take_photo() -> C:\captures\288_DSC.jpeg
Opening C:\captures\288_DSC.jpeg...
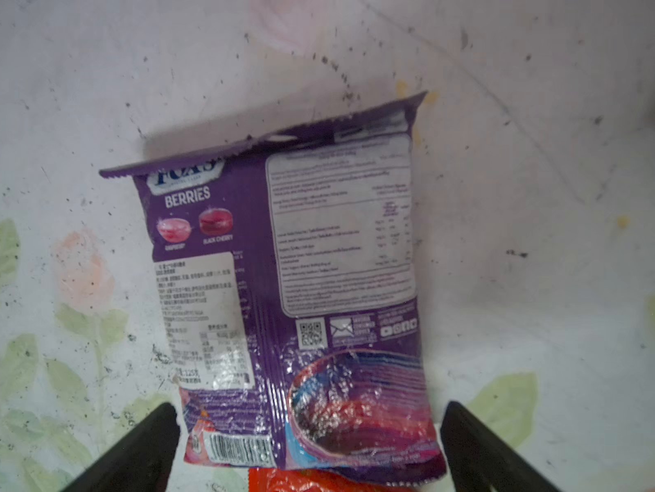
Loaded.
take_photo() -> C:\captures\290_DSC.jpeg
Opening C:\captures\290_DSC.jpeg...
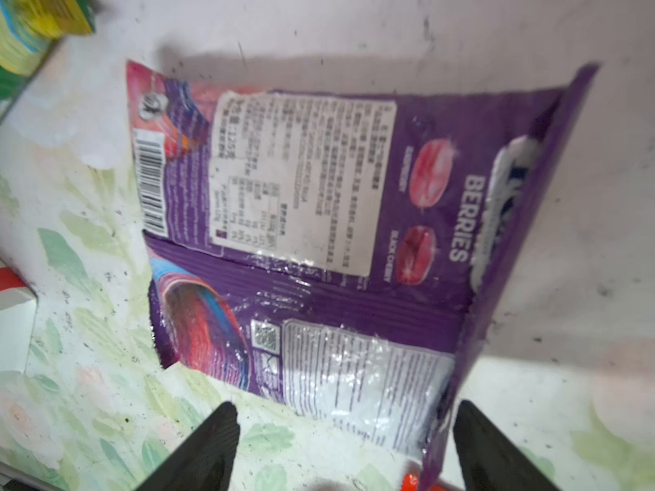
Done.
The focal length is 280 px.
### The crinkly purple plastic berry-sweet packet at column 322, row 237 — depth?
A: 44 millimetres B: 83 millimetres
B

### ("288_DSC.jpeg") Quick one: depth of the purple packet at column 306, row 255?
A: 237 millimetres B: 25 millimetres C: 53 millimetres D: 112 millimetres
D

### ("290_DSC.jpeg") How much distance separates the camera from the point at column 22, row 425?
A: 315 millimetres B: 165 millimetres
A

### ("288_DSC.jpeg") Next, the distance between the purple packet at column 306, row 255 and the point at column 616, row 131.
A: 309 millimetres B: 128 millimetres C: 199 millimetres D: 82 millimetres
B

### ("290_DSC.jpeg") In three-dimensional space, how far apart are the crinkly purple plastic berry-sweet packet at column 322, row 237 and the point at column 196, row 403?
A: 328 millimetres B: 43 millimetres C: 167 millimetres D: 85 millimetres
C

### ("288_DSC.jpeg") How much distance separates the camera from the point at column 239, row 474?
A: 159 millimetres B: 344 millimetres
A

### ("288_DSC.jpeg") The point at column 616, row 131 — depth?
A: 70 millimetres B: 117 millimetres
B

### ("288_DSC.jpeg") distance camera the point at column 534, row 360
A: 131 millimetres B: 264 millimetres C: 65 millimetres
A

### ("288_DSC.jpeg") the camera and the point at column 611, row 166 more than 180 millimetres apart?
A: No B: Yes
A

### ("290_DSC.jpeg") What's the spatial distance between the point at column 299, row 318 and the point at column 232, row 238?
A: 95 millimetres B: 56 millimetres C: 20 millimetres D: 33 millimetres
D

